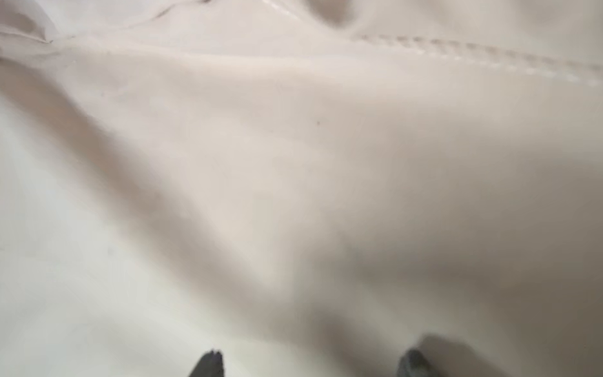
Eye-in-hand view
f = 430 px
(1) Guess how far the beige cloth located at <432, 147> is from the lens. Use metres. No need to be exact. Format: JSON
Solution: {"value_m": 0.09}
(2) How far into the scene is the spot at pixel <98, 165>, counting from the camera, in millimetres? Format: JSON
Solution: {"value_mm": 152}
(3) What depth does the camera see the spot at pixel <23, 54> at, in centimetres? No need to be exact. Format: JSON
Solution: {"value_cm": 19}
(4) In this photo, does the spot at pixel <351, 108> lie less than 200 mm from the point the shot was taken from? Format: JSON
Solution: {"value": true}
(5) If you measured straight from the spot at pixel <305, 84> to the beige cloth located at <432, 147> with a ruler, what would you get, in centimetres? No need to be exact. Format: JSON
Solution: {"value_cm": 4}
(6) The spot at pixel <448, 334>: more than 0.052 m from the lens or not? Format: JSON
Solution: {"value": true}
